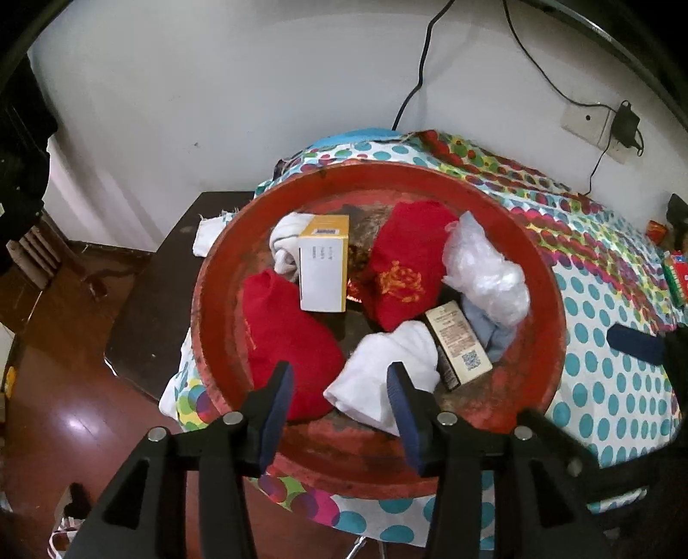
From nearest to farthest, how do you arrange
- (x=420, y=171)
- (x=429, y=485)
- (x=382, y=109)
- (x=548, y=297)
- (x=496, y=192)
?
(x=429, y=485) < (x=548, y=297) < (x=420, y=171) < (x=496, y=192) < (x=382, y=109)

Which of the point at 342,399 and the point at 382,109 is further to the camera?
the point at 382,109

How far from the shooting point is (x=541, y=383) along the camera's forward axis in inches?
5.91

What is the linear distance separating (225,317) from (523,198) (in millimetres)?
410

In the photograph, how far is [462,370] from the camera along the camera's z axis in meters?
0.16

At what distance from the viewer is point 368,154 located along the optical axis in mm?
316

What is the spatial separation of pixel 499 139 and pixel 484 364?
0.39 m

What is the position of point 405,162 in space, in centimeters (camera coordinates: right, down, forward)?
(8.8, -17.8, 31.0)

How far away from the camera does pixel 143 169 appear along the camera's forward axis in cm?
56.7

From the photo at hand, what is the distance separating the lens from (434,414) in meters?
0.08

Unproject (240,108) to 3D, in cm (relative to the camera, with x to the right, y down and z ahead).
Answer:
(-19.2, -36.7, 39.3)

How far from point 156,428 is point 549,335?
0.862 feet

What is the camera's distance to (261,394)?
8.8cm

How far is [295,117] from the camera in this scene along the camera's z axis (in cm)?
39.6

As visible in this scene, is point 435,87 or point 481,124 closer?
point 435,87

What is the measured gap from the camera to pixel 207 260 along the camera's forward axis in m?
0.22

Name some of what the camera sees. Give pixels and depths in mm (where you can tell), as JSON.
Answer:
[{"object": "bunched clear plastic bag", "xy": [486, 269]}, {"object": "folded white cloth", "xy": [369, 374], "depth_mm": 150}, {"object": "QR code", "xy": [471, 360], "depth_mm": 164}, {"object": "round red plastic basin", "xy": [555, 301], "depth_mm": 175}, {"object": "pale blue cloth", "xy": [488, 329], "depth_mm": 167}, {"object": "crumpled white sock", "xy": [286, 247], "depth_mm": 216}]

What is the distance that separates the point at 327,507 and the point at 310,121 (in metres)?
0.53
